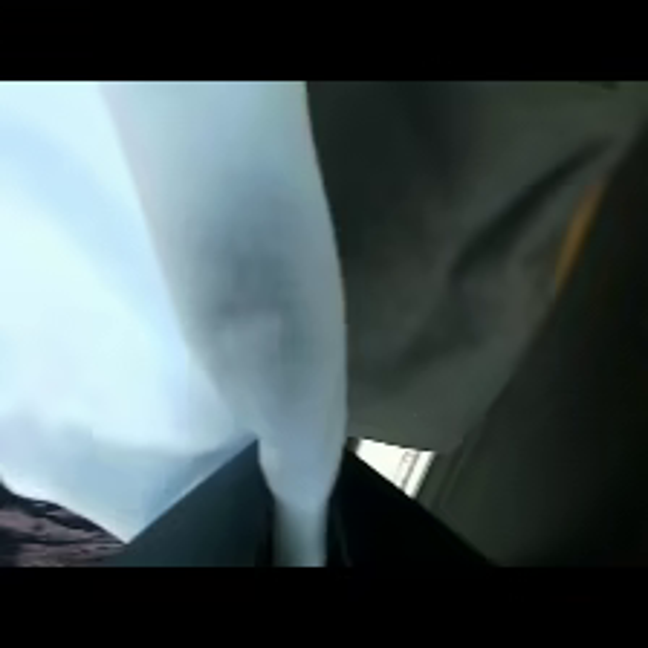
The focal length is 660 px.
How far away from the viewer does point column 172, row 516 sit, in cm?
approx. 11.4 cm
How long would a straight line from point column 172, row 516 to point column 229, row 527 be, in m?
approx. 0.010 m
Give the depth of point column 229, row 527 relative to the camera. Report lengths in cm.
approx. 11.3 cm
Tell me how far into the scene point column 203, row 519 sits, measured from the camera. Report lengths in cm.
approx. 11.4 cm
